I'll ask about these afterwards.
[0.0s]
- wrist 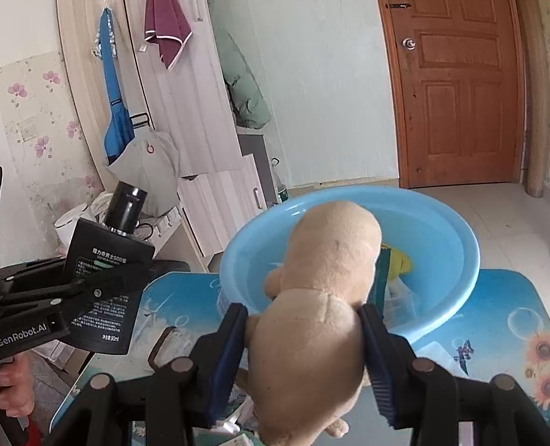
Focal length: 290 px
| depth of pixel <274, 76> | 1.438 m |
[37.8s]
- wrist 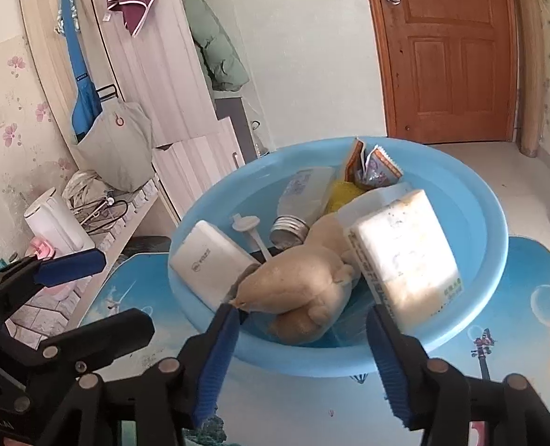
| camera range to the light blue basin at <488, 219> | 0.152 m |
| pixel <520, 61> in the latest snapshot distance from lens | 0.972 m |
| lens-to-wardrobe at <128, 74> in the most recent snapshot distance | 0.783 m |
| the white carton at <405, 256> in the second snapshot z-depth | 0.121 m |
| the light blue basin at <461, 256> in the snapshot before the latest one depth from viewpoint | 0.214 m |
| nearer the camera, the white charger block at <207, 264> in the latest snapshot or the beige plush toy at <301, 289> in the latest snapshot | the beige plush toy |
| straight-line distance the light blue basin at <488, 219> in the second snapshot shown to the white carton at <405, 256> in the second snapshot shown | 0.089 m |
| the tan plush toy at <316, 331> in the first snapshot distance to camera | 0.092 m |
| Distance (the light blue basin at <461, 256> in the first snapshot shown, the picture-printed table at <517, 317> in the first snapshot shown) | 0.121 m |
